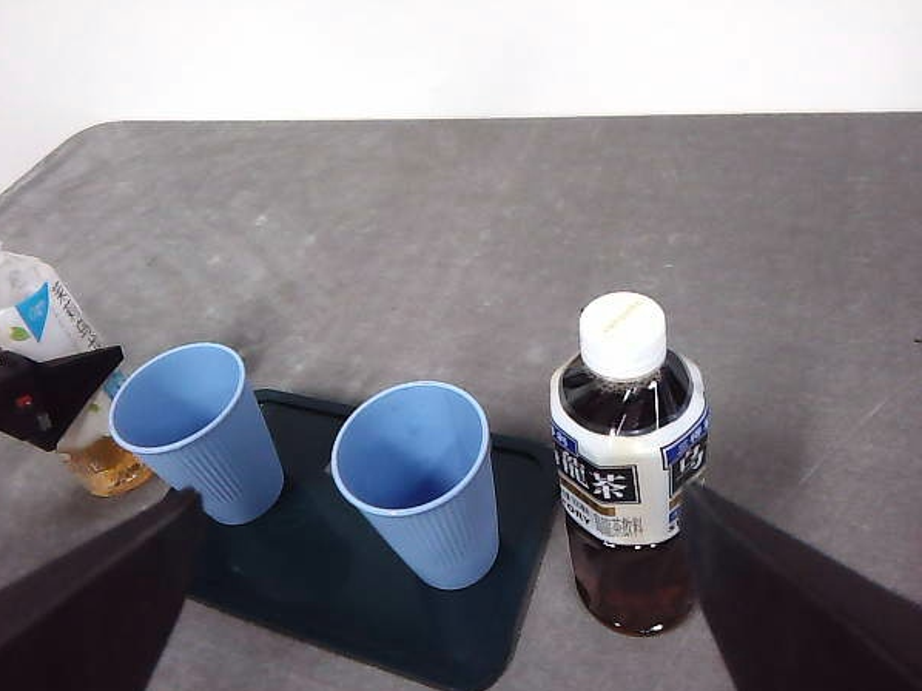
Operator: If a laser pointer's dot moved from the bottle at <629, 403> to the blue cup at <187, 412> on a screen displaying this picture, would it travel left or right?
A) left
B) right
Robot: A
Operator: If a scanner read the photo column by column starting from the right, which would it reach first: the bottle at <629, 403> or the blue cup?
A) the bottle
B) the blue cup
Robot: A
Operator: In a camera coordinate system whose z axis points into the scene, would the bottle at <629, 403> sit at a higher z than the blue cup?
A) yes
B) no
Robot: B
Operator: In a horizontally flipped, selfie-style version of this photo, is the tray at <307, 573> on the right or left?
A) right
B) left
Robot: A
Operator: Which side should I shove the tray at <307, 573> from, left or right, so it slides out of the frame across the more distant side edge?
A) right
B) left
Robot: B
